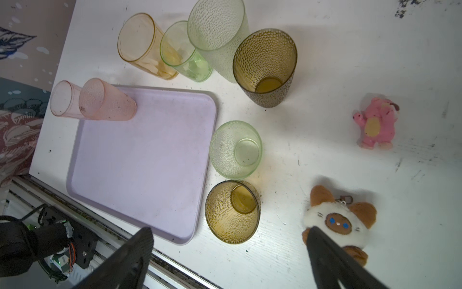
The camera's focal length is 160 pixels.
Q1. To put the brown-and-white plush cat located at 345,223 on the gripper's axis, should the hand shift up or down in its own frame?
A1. Down.

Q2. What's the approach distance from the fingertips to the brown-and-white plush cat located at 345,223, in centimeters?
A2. About 7.5 centimeters.

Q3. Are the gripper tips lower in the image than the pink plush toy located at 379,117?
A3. Yes.

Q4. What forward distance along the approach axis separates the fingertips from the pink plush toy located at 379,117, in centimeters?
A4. About 13.7 centimeters.

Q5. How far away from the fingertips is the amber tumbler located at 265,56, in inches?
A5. About 8.9 inches.

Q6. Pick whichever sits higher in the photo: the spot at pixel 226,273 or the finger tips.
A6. The finger tips.

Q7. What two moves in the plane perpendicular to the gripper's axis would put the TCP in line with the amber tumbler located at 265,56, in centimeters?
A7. Right by 5.5 centimeters, up by 8.5 centimeters.

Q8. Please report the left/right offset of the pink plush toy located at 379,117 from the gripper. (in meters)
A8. Right by 0.195 meters.

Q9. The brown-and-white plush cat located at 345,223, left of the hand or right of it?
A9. Right.

